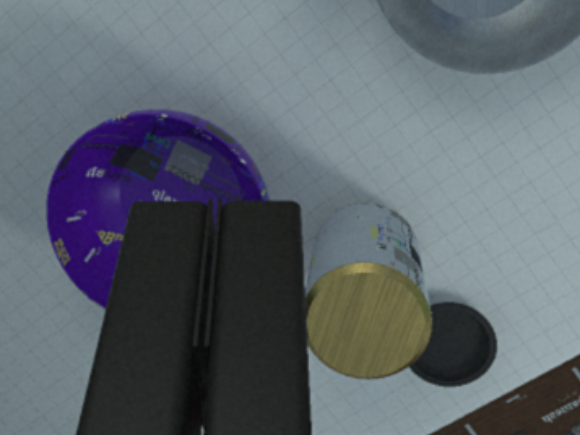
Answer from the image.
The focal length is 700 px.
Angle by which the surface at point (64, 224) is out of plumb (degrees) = 9 degrees
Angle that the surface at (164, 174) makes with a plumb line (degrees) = 90 degrees
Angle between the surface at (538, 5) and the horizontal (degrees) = 37 degrees
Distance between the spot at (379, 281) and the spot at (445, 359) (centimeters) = 16.4 centimeters
